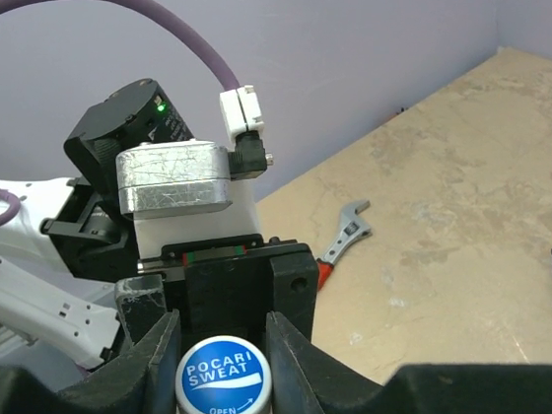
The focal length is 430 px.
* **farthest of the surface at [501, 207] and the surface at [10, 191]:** The surface at [501, 207]
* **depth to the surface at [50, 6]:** 55.1 cm
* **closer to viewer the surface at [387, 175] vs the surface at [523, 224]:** The surface at [523, 224]
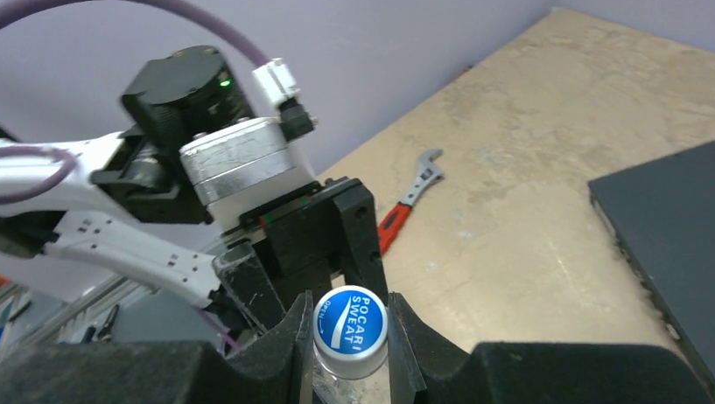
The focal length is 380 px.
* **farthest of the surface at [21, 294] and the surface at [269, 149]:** The surface at [21, 294]
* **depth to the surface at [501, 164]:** 61.2 cm
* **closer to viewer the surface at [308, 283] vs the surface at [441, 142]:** The surface at [308, 283]
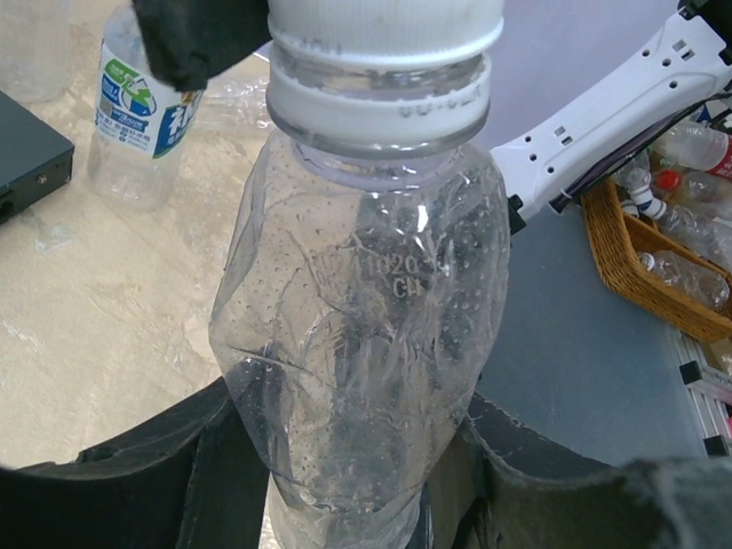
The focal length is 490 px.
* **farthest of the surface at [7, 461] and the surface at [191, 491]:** The surface at [7, 461]
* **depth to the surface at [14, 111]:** 37.0 cm
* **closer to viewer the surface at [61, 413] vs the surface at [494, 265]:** The surface at [494, 265]
